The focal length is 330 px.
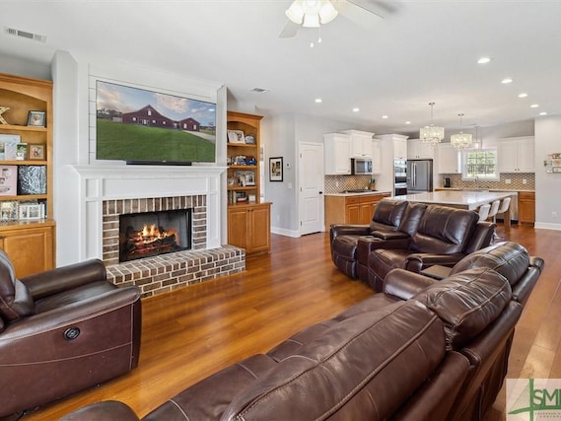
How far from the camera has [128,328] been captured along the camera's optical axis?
2.14 meters

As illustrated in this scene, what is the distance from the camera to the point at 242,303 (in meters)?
3.47

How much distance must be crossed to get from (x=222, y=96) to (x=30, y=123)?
7.68 feet

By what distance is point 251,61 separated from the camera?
3936 mm

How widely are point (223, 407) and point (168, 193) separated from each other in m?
3.47

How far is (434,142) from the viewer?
21.1ft

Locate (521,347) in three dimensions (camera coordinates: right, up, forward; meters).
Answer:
(1.82, -1.04, 2.43)

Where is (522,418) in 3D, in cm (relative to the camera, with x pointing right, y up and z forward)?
(130, -112, 172)

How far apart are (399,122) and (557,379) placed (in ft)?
23.6

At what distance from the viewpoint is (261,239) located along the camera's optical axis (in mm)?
5620

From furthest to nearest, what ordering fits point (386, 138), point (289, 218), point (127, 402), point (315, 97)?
point (386, 138), point (289, 218), point (315, 97), point (127, 402)

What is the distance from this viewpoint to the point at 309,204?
7438 mm

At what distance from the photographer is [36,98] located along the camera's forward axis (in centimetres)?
374

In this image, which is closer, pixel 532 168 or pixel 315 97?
pixel 315 97

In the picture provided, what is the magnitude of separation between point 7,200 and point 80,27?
209 centimetres

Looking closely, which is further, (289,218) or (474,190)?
(474,190)

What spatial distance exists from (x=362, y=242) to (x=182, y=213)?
2.48 metres

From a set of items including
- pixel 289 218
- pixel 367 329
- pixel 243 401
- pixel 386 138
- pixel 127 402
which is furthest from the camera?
pixel 386 138

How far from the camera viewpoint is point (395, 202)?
182 inches

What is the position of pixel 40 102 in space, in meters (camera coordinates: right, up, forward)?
(-2.84, 1.29, 4.02)

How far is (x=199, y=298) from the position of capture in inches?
143

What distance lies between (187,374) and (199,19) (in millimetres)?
2864

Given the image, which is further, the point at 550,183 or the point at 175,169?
the point at 550,183
